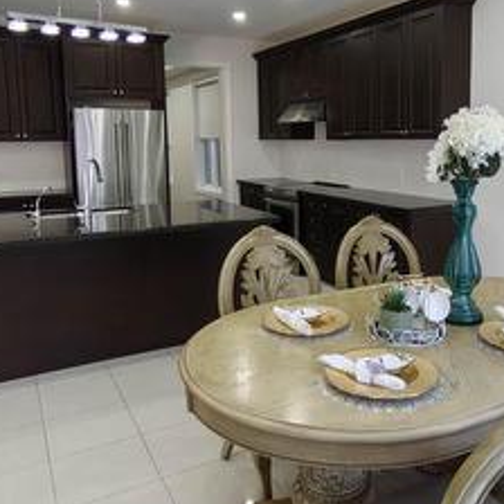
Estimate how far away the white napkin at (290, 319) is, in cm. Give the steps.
Edges: (273, 314), (312, 314)
Actual size ≈ 13.5 cm
Size in pixels = 312 - 273 = 39 px
Focal length ≈ 540 px
Distance = focal length · actual size / size in pixels = 540 · 13.5 / 39 = 186.9 cm
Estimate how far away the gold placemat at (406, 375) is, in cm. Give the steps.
Edges: (322, 374), (439, 374)
Actual size ≈ 31.3 cm
Size in pixels = 439 - 322 = 117 px
Distance = focal length · actual size / size in pixels = 540 · 31.3 / 117 = 144.5 cm
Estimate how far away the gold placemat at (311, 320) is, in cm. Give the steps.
Edges: (263, 320), (349, 320)
Actual size ≈ 30.2 cm
Size in pixels = 349 - 263 = 86 px
Distance = focal length · actual size / size in pixels = 540 · 30.2 / 86 = 189.6 cm
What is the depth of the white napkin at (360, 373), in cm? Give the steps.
Edges: (319, 357), (403, 370)
Actual size ≈ 23.7 cm
Size in pixels = √((403 - 319)² + (370 - 357)²) = 85 px
Distance = focal length · actual size / size in pixels = 540 · 23.7 / 85 = 150.6 cm
